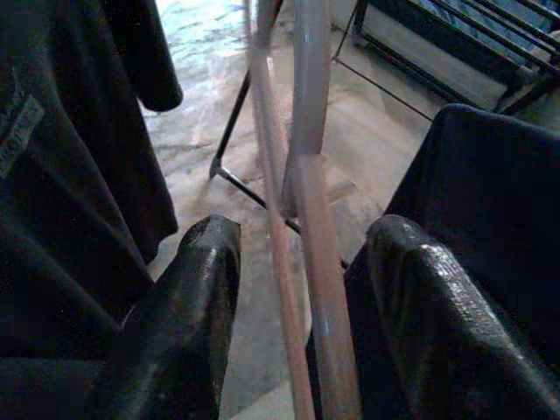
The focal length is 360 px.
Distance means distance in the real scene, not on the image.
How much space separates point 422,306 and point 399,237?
18 millimetres

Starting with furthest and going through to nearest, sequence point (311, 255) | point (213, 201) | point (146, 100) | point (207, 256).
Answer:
point (213, 201) > point (146, 100) > point (311, 255) > point (207, 256)

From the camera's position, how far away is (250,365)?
0.765 meters

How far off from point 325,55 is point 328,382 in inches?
3.24

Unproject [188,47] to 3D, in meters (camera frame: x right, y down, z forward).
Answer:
(-0.294, -0.505, 1.131)

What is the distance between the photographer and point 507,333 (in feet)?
0.187

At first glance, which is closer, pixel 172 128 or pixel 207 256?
pixel 207 256

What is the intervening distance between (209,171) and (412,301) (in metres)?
0.876

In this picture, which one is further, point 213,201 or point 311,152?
point 213,201

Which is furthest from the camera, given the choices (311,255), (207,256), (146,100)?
(146,100)

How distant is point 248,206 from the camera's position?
0.927 meters

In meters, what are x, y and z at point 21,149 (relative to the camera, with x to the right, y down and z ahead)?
(-0.205, -0.045, 0.280)

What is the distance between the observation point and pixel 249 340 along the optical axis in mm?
787

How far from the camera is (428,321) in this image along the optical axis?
66 millimetres

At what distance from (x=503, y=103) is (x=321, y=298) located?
49.07 inches

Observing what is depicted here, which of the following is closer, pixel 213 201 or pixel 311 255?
pixel 311 255

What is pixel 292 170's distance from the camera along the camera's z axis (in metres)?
0.103

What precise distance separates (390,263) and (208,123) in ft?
3.259

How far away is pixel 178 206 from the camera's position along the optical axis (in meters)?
0.883

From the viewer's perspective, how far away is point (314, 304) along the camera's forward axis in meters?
0.094

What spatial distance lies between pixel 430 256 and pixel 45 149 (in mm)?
333

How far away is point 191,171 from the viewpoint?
93.4cm

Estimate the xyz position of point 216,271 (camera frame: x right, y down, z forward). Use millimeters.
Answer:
(-13, 13, 71)
